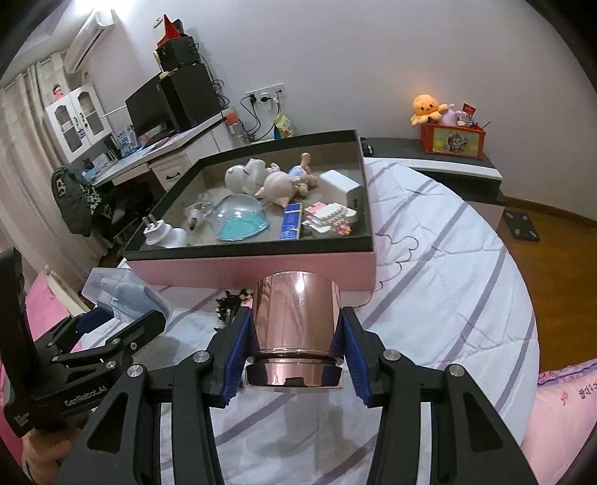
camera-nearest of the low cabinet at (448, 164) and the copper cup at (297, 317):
the copper cup
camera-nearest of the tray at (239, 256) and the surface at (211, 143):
the tray at (239, 256)
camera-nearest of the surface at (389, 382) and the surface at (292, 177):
the surface at (389, 382)
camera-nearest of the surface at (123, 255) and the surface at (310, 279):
the surface at (310, 279)
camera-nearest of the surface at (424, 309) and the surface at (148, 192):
the surface at (424, 309)
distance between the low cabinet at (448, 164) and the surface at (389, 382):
109.5 centimetres
